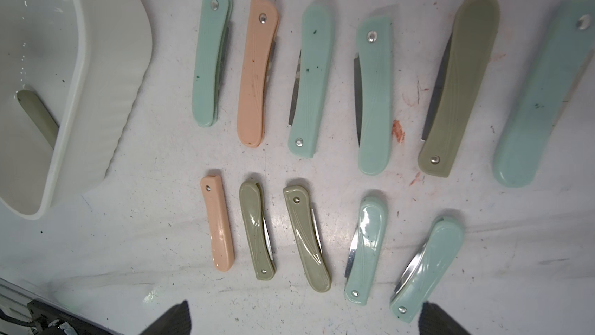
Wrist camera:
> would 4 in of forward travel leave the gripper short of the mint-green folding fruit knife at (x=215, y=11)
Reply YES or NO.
YES
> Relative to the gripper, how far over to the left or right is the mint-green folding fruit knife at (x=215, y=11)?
Best guess: 3 in left.
